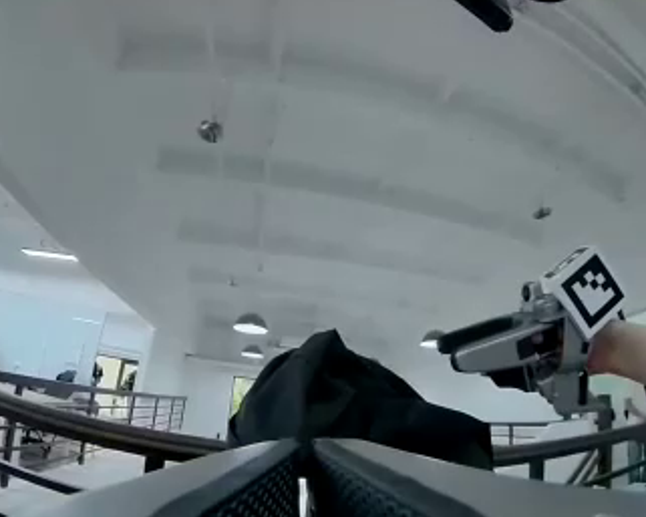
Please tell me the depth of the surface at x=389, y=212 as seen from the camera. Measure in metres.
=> 4.03 m.
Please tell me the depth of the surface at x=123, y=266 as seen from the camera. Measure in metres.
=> 3.32 m.
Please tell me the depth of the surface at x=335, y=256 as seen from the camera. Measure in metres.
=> 4.89 m.
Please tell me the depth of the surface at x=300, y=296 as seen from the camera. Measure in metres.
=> 6.18 m.
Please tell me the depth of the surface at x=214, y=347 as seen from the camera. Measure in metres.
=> 6.92 m.
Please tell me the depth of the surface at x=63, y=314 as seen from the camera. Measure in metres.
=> 4.48 m.
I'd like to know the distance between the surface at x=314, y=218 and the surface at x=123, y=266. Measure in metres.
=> 2.60 m.
